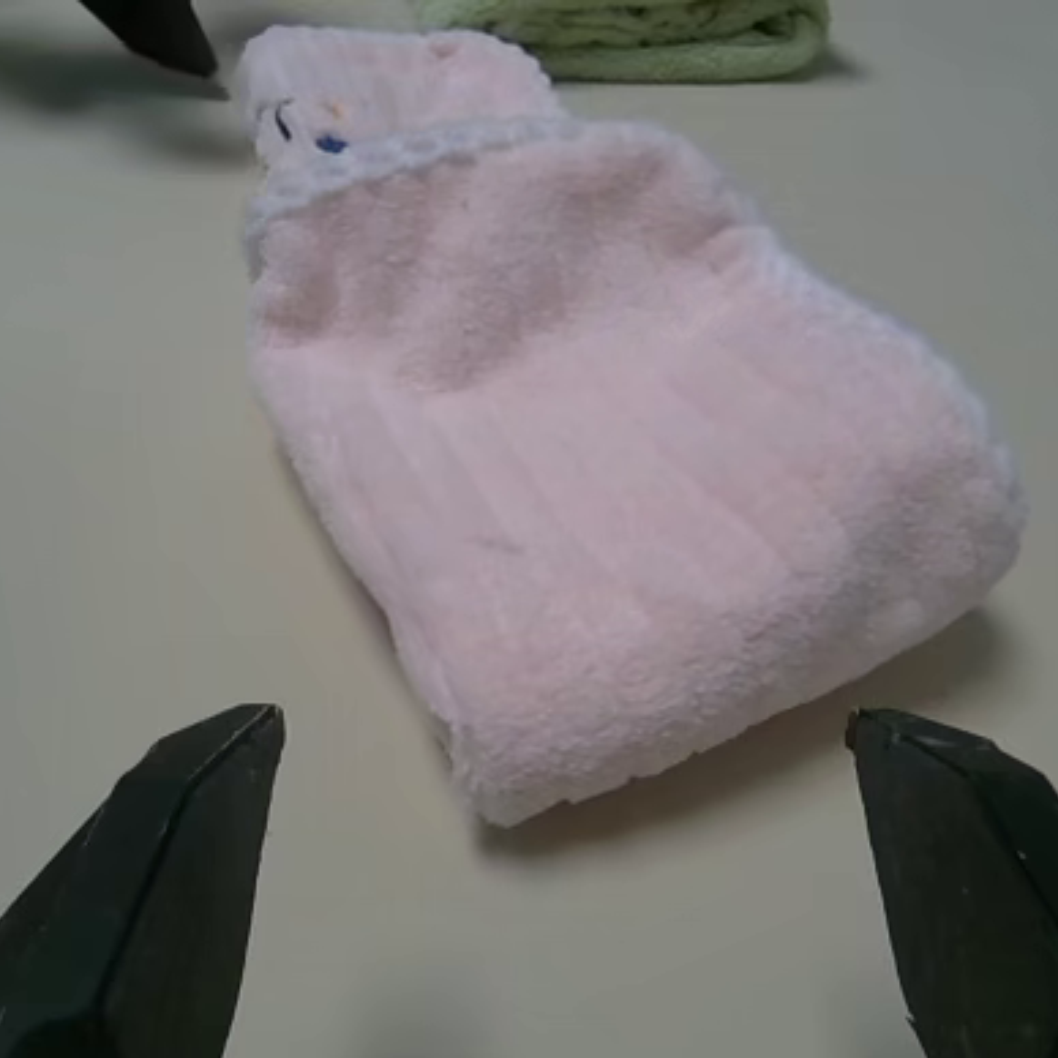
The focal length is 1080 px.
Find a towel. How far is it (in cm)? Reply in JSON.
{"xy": [647, 489], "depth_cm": 21.0}
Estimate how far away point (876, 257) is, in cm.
35.3
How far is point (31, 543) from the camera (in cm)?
24.2
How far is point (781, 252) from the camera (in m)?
0.236
